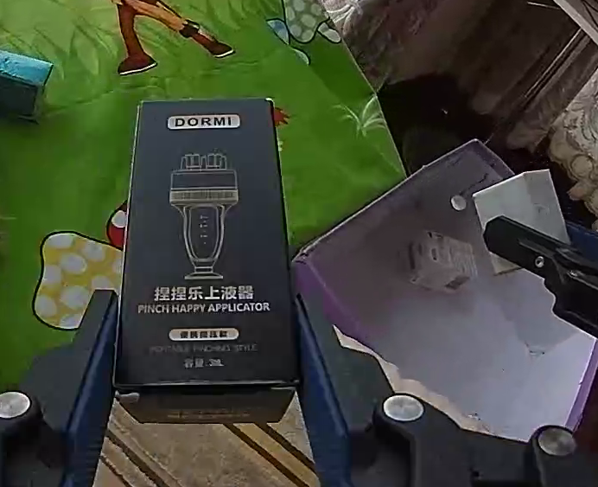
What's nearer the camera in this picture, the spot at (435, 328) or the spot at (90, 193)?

the spot at (90, 193)

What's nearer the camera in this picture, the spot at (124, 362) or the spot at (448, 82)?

the spot at (124, 362)

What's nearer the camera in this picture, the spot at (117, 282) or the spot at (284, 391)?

the spot at (284, 391)

